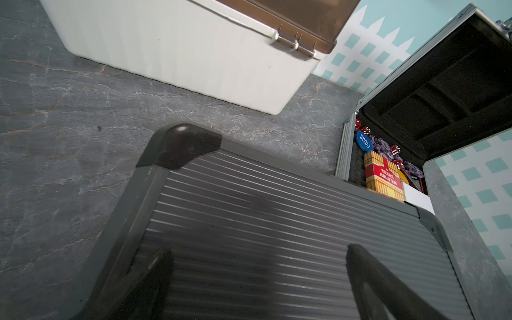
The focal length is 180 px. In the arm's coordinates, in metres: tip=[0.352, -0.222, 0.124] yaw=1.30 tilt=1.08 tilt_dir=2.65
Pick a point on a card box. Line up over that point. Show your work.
Card box: at (382, 177)
Spot straight below the gripper: (242, 260)
Error right in the picture: about 0.278 m
Error up in the picture: about 0.133 m
Picture right, in the arm's axes = (cos(yaw), sin(yaw)) = (cos(1.30), sin(1.30)) = (0.267, 0.964)
Picture up, in the arm's axes = (-sin(yaw), cos(yaw)) = (-0.964, 0.267)
Move = error right * picture right + error up * picture up = 0.278 * (0.267, 0.964) + 0.133 * (-0.964, 0.267) = (-0.054, 0.304) m
New position = tip + move = (0.352, -0.222) + (-0.054, 0.304) = (0.298, 0.082) m
Distance to move = sqrt((-0.054)^2 + 0.304^2) = 0.309 m
Lined up to begin with (within 0.02 m)? 0.309 >= 0.02, so no
